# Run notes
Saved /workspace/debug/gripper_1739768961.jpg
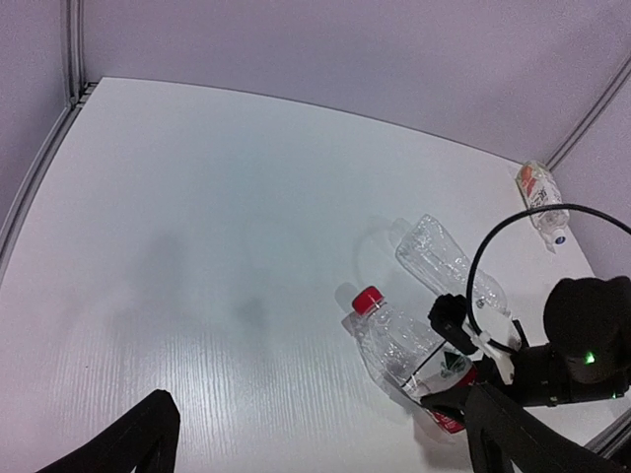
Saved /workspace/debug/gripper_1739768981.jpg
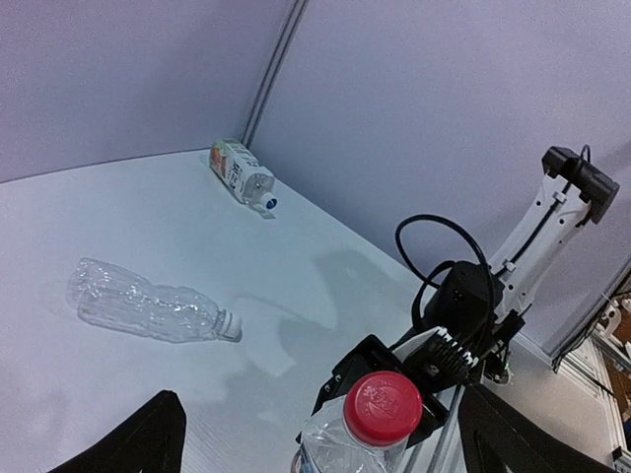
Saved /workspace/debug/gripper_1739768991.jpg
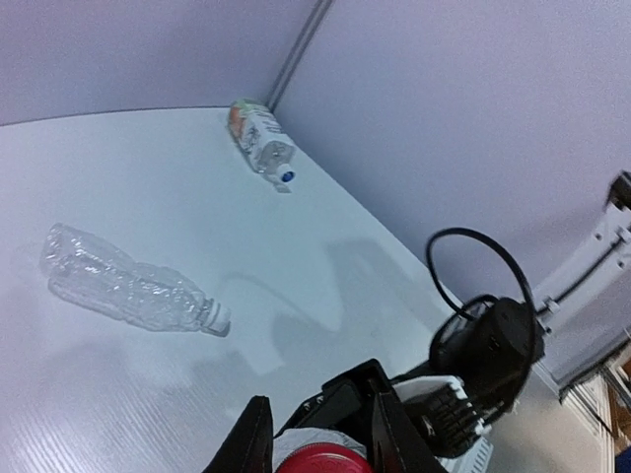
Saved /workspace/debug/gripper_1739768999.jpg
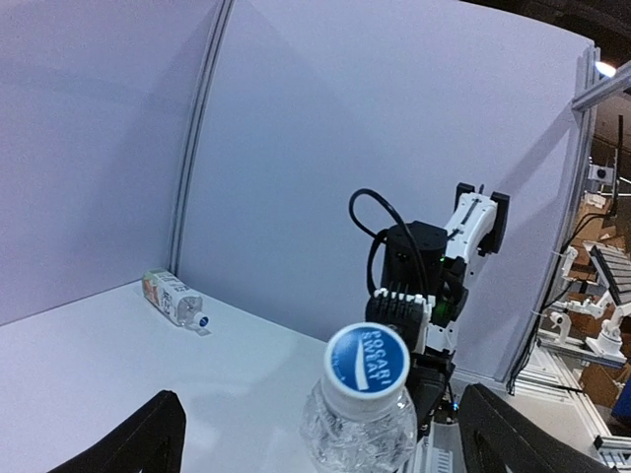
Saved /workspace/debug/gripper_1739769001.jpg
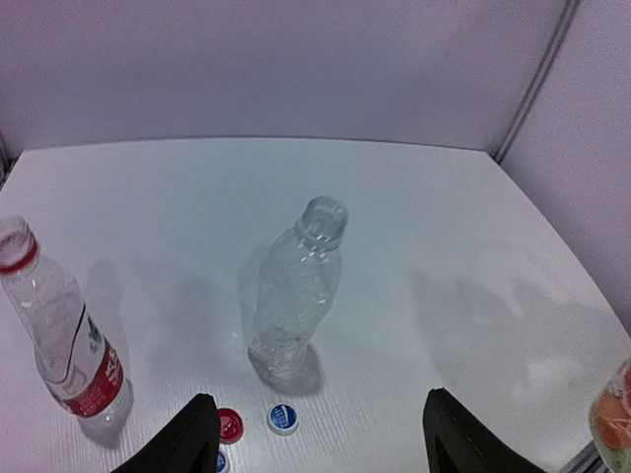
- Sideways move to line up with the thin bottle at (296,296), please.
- Maybe 9 millimeters left.
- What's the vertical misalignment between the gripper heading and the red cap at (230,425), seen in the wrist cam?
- Should be 198 millimeters down.
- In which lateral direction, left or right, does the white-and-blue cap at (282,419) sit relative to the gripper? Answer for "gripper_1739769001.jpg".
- Confirmed: left.
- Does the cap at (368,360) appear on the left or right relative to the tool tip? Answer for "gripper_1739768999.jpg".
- Hmm, right.
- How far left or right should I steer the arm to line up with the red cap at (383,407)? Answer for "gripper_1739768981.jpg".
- About 29 millimeters right, I think.
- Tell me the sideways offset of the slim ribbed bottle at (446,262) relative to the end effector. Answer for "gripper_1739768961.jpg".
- Estimate: 187 millimeters right.
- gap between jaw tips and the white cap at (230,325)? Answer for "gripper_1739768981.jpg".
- Looks like 327 millimeters.
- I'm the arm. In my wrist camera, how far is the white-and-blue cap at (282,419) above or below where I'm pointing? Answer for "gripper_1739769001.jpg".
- Around 198 millimeters down, I think.
